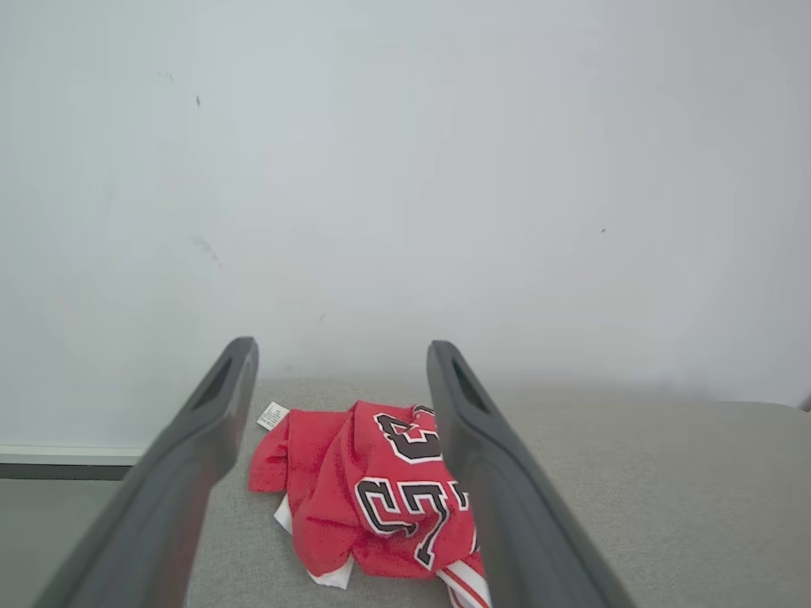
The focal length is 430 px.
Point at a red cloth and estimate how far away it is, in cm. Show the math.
Location: (353, 461)
Edges: (358, 401), (367, 572)
Size in pixels = sqrt((367 - 358)^2 + (572 - 401)^2) = 171 px
Actual size ≈ 12.6 cm
Distance from the camera = focal length * actual size / size in pixels = 430 * 12.6 / 171 = 31.7 cm
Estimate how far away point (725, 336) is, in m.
0.77
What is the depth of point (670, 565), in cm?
36.8
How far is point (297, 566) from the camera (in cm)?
31.5
